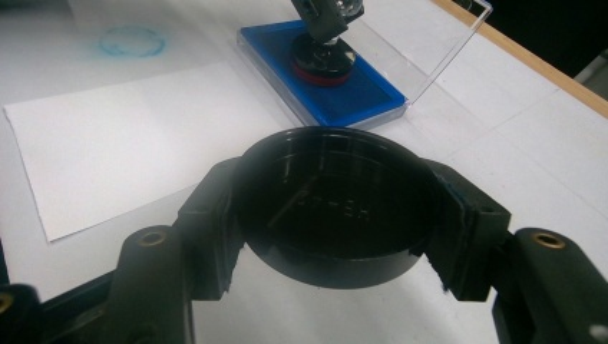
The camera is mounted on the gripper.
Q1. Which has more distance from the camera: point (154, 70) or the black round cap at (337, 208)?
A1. point (154, 70)

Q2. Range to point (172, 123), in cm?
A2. 21.1 cm

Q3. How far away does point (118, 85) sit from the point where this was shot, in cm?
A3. 22.3 cm

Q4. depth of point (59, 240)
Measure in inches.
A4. 6.0 in

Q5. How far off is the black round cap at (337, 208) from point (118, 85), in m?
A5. 0.212 m

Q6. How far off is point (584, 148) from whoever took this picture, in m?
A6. 0.290 m

